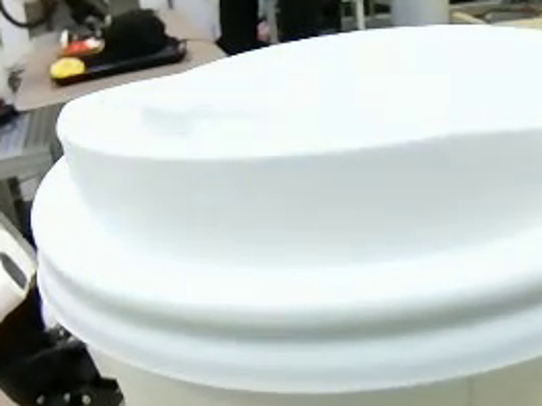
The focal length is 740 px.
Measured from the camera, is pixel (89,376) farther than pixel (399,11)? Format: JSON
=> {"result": false}
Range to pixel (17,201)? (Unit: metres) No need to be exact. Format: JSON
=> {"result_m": 2.7}
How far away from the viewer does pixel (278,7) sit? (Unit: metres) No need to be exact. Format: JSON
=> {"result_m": 4.3}
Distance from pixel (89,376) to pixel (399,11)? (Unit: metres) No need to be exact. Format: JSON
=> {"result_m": 4.4}
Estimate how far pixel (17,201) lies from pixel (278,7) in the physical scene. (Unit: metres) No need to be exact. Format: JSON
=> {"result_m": 2.2}
